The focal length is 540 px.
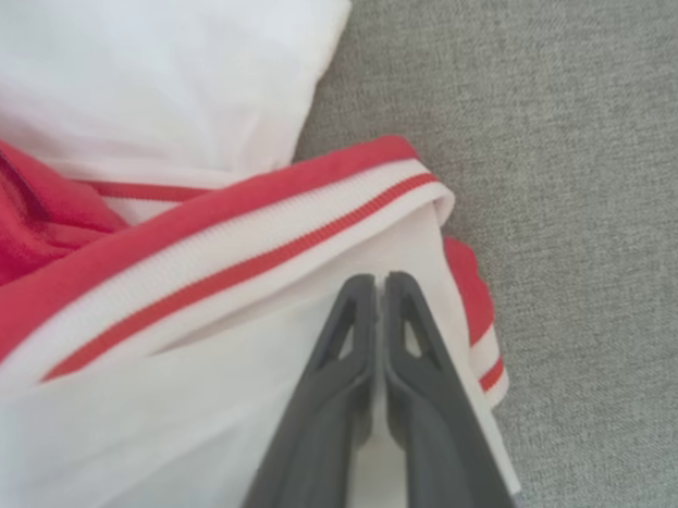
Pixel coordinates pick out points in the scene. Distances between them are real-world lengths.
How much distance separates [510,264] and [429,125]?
4.0 cm

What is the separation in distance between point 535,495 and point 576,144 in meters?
0.10

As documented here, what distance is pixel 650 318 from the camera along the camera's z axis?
0.427 feet

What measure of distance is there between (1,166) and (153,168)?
0.03m

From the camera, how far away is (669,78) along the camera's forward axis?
125mm

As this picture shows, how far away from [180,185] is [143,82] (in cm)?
2.6

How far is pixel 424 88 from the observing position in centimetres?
13.0

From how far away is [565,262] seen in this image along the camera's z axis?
5.14 inches

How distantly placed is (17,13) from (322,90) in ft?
0.25

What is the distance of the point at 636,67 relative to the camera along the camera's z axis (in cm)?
12.6

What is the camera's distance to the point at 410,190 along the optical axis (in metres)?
0.12

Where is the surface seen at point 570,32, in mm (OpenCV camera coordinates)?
(57, -55, 127)

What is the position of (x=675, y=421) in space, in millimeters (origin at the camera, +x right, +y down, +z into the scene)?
(91, 46, 133)

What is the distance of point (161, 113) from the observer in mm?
135

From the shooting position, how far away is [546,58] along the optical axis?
0.417 ft

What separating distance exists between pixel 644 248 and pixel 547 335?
0.03 m

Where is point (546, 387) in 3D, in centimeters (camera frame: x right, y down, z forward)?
(5.5, 3.6, 13.5)

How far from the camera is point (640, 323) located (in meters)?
0.13
